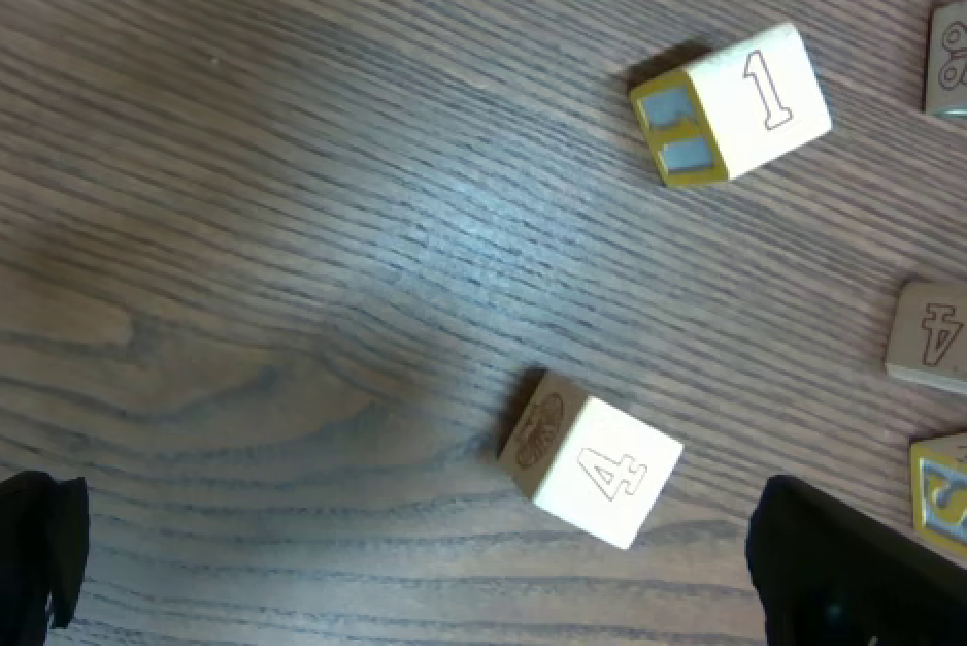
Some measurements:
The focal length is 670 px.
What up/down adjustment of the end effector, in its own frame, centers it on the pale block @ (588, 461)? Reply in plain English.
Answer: You'd move 3.9 cm down.
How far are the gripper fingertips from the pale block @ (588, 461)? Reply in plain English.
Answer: 8.3 cm, roughly.
